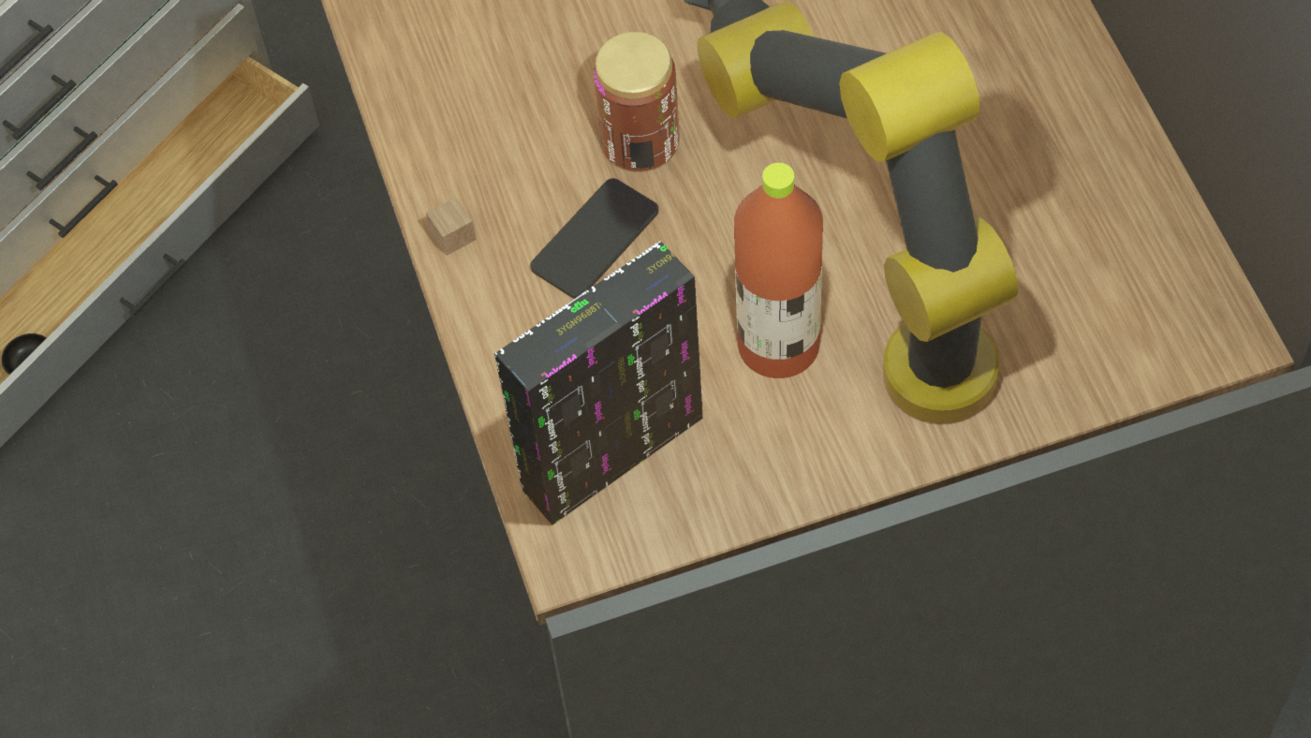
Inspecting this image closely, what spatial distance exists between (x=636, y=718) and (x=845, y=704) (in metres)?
0.261

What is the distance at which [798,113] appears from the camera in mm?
2717

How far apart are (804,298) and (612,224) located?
1.017 feet

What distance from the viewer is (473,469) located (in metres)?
3.509

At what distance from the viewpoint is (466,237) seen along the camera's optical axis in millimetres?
2635

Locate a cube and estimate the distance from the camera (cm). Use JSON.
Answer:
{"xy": [450, 226], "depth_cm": 261.5}

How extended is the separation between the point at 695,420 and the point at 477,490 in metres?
1.030

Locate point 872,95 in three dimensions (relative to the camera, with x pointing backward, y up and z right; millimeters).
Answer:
(-2208, 251, 199)

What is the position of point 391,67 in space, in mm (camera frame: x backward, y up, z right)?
(-2776, 348, -305)

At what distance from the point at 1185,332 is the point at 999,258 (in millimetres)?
319

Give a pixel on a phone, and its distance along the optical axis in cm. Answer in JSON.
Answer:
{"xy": [595, 238], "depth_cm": 263.4}

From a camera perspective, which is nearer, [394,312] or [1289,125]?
[1289,125]

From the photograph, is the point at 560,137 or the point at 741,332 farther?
the point at 560,137

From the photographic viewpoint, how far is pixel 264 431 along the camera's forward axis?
3.557 m

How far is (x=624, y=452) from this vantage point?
96.68 inches

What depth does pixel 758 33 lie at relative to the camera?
2.449m

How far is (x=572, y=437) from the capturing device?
7.727ft

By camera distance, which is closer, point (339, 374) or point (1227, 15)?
point (1227, 15)

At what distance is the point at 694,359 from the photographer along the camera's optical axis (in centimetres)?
240.9
